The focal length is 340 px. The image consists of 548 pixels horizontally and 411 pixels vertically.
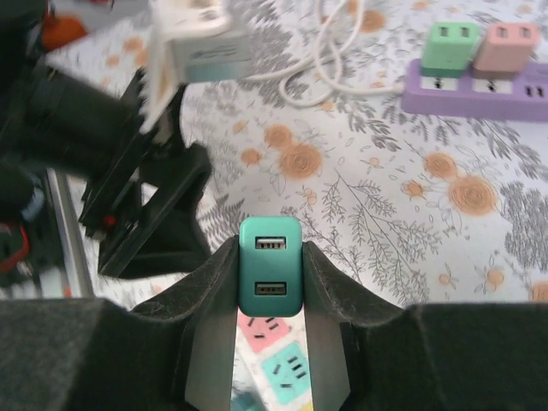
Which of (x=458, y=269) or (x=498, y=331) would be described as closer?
(x=498, y=331)

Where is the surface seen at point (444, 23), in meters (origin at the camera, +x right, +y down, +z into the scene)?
(0.158, -0.169, 0.312)

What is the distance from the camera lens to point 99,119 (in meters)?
0.185

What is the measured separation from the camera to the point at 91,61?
49.1 centimetres

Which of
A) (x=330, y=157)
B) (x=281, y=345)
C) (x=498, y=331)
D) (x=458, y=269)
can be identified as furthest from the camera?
(x=330, y=157)

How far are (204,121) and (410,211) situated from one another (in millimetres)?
258

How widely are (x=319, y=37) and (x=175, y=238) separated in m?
0.308

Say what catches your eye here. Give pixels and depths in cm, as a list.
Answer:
- teal plug (269, 265): 13.3 cm

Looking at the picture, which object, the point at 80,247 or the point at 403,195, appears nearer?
the point at 403,195

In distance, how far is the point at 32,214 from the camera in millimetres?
384

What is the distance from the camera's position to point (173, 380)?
0.189ft

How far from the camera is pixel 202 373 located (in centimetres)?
6.6

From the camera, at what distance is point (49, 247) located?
1.207 feet

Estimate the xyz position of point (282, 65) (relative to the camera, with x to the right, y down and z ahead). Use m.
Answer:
(0.009, -0.176, 0.426)

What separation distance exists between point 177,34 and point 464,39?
10.74 inches

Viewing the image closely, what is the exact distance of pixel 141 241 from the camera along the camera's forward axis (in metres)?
0.190

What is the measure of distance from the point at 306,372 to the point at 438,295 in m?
0.133

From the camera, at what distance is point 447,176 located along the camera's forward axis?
0.333 meters
